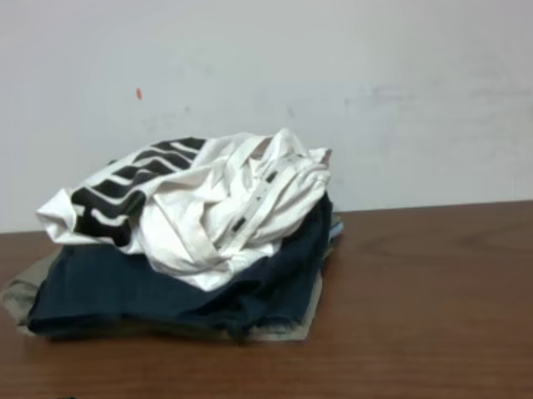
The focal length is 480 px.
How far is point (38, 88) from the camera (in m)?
0.553
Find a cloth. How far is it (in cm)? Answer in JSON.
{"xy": [199, 200], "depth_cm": 38.8}
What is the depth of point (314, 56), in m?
0.537
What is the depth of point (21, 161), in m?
0.593
